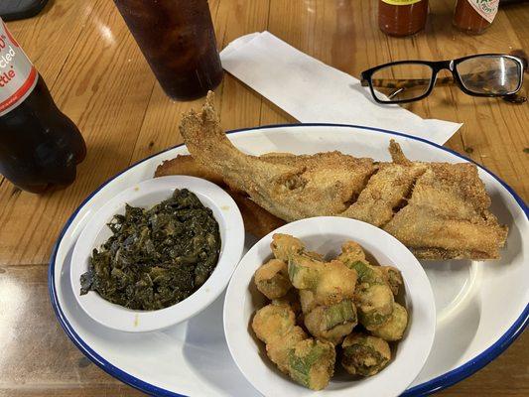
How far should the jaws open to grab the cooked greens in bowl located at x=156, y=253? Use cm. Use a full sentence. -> To grasp the cooked greens in bowl located at x=156, y=253, the gripper must open about 11.6 cm.
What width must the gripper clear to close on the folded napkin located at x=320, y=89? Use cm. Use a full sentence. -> The true width of the folded napkin located at x=320, y=89 is 5.0 cm.
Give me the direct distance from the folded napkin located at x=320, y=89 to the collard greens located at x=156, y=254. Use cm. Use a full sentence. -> Measured point to point, the folded napkin located at x=320, y=89 and the collard greens located at x=156, y=254 are 21.8 cm apart.
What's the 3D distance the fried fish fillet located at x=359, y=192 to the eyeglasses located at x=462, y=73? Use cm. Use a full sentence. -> In the real scene, the fried fish fillet located at x=359, y=192 and the eyeglasses located at x=462, y=73 are separated by 18.4 cm, point to point.
